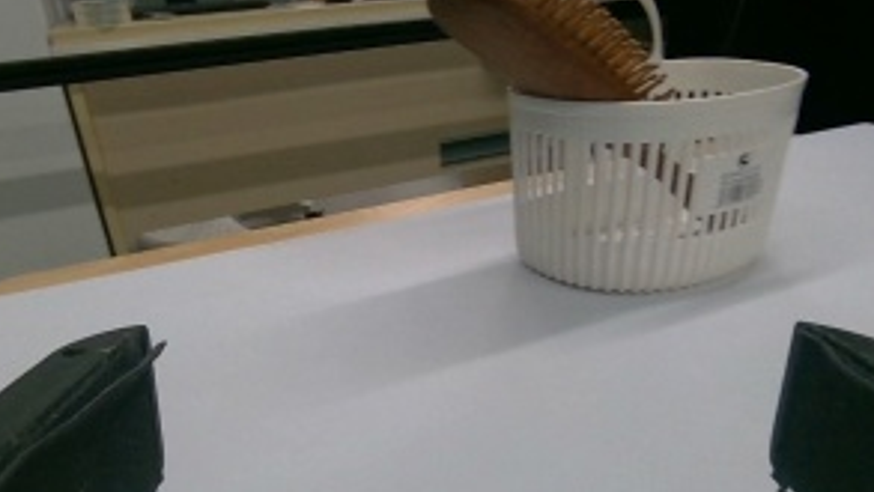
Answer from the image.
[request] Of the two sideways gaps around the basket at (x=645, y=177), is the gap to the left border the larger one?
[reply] Yes
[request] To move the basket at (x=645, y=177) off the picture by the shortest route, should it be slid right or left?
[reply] Right
